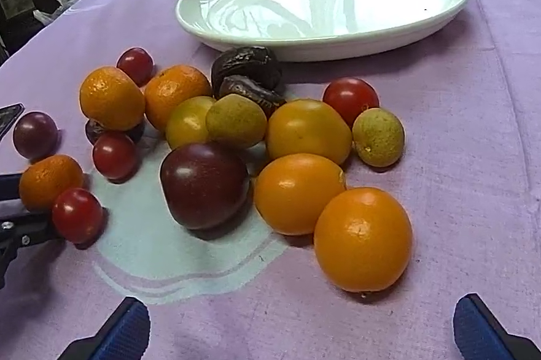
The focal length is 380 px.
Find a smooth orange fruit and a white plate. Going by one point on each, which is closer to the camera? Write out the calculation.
Smooth orange fruit: pixel (364, 235), depth: about 12.7 cm
White plate: pixel (320, 0), depth: about 31.6 cm
Compare the depths: 12.7 < 31.6
Answer: smooth orange fruit
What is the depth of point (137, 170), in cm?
21.5
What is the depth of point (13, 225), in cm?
15.0
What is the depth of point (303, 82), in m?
0.24
